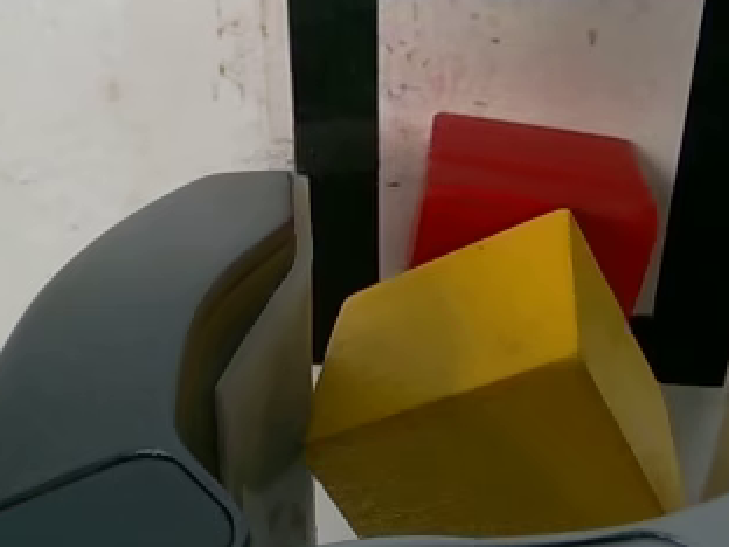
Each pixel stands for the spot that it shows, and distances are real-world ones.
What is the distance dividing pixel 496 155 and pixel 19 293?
0.123 m

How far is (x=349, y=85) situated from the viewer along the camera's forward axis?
0.189 meters

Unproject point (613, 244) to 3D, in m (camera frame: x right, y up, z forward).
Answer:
(0.043, 0.005, 0.163)

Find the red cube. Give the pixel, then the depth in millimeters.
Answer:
[536, 192], 163 millimeters

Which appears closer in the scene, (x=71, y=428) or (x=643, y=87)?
(x=71, y=428)

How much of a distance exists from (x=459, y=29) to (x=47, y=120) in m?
0.091

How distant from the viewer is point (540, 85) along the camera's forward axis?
0.185 metres

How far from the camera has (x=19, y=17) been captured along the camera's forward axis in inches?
7.39

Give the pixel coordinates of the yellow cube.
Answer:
[487,400]

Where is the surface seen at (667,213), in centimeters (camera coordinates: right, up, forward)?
(6.2, 1.2, 19.6)

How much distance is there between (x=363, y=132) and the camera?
0.194 metres

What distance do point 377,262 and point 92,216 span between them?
0.221ft

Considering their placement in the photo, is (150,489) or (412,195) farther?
(412,195)

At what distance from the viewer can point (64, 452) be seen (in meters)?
0.075

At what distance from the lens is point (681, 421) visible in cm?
22.0

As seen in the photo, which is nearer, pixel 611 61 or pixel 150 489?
pixel 150 489

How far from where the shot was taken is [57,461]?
0.074 metres

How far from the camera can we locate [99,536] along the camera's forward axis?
6.8cm

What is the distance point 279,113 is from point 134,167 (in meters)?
0.036
